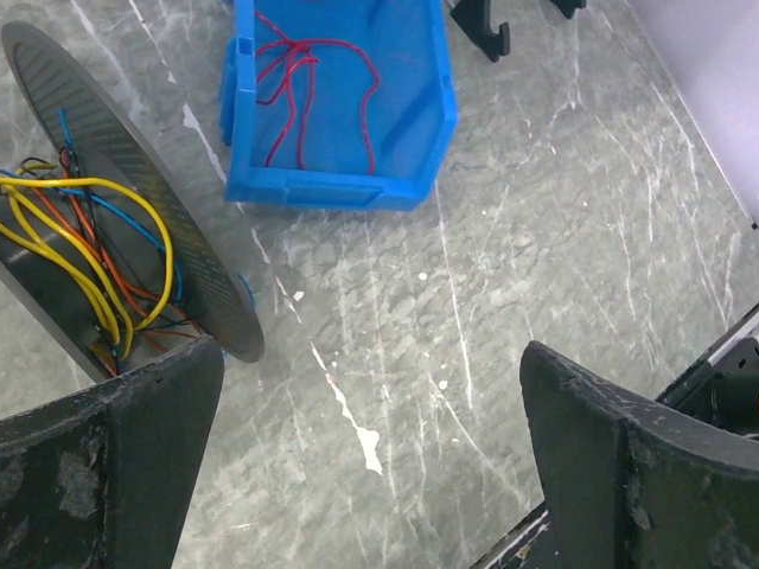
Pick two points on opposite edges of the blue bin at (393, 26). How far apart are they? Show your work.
Real size: about 16.2 cm
Edge pixels: (222, 104), (455, 104)
Size in the image = 455 - 222 = 233 px
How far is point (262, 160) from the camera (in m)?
0.41
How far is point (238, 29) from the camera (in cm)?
31.2
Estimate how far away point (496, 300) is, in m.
0.47
